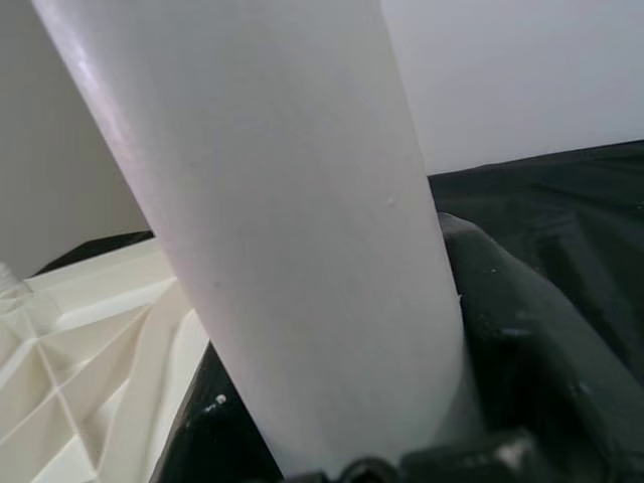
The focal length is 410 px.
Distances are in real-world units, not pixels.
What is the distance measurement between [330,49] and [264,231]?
0.029 m

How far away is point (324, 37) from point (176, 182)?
0.101ft

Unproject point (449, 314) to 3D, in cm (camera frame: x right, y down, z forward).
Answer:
(1.8, 1.1, 5.8)

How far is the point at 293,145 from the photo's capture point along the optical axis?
0.197ft

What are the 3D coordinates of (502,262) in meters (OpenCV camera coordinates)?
(0.028, 0.004, 0.064)

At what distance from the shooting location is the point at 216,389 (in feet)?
0.193

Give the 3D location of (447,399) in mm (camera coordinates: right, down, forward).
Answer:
(17, 23, 58)

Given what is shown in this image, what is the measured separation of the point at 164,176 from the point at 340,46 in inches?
1.31

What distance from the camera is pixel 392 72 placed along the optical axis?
0.221 feet

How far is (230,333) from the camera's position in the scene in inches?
2.26

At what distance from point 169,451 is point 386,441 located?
0.098ft

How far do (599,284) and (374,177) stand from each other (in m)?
0.402

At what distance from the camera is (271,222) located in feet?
0.198

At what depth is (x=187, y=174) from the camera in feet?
0.200

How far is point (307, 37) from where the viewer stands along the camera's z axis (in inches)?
2.32

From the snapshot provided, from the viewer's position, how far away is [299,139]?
0.060 metres

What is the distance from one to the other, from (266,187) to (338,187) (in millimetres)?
11

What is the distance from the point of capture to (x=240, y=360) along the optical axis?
0.057m
